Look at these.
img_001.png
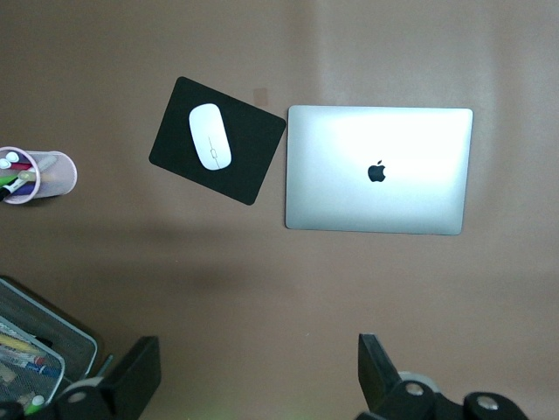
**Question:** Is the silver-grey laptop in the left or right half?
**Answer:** right

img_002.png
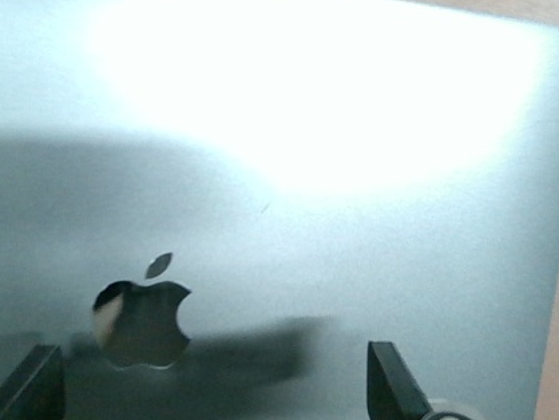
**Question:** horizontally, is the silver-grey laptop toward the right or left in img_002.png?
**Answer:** left

